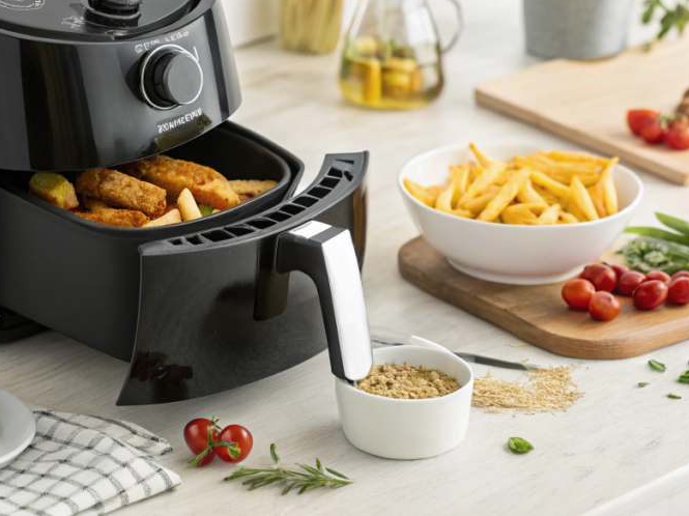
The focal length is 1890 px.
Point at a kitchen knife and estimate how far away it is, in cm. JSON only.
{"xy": [477, 359], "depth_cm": 133.5}
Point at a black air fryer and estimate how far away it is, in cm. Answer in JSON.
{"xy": [68, 101], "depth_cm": 123.7}
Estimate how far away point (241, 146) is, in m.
1.377
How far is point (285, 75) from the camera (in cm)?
185.9
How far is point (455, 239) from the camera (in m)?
1.395
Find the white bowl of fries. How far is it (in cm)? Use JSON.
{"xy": [519, 209], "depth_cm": 138.7}
